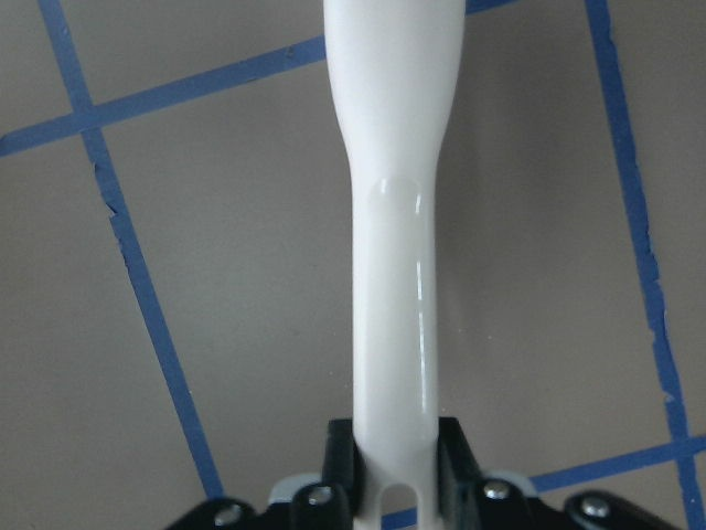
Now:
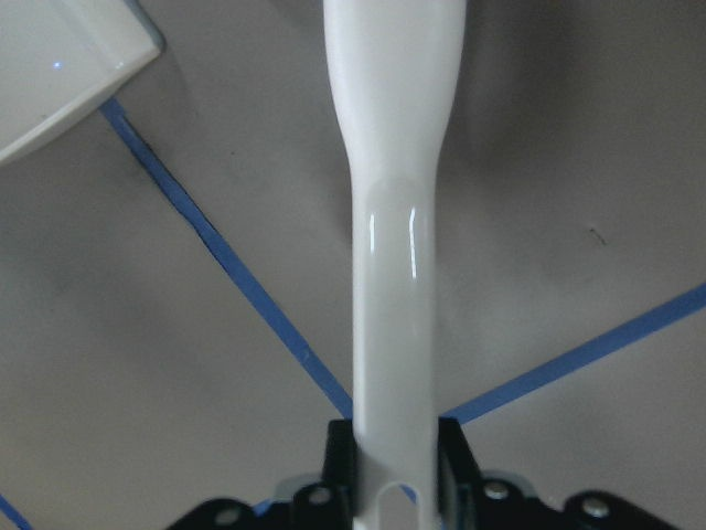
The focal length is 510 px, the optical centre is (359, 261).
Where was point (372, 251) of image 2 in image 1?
moved
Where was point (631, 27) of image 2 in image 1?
[71, 409]
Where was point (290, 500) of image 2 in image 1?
on the gripper
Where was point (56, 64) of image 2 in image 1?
out of view
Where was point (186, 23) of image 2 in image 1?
out of view
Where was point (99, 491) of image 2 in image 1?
out of view
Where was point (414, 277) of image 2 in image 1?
moved
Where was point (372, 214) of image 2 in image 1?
moved
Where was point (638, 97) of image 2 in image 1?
[70, 453]
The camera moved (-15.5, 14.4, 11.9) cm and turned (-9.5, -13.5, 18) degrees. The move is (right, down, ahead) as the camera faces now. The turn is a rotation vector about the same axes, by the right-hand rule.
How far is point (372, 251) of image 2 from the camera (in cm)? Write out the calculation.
Same point in image 1: it moved, so can't triangulate
Depth ≈ 14.4 cm
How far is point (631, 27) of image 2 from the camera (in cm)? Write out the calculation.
Same point in image 1: (71, 409)
Lens distortion: small
Corrected for the turn = (71, 409) rotated by (9.5, 13.5, -18) degrees = (258, 367)
Parallax in x = 258 - 631 = -373 px
Pixels from centre = 258 - 359 = -101 px
Depth = (focal length · move right - pixels from centre · move ahead) / parallax = (510 · (-15.5) - (-101) · 11.9) / (-373) = (-7905 - (-1201.9)) / (-373) = -6703.1 / (-373) = 18.0 cm
